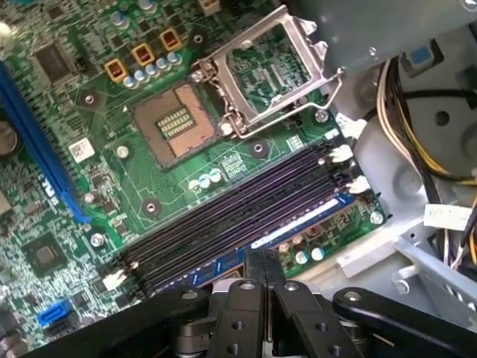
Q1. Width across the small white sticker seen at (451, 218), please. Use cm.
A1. I'd say 1.3 cm.

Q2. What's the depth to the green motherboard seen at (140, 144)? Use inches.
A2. The depth is 8.6 in.

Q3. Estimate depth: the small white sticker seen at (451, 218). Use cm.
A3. Its depth is about 19.6 cm.

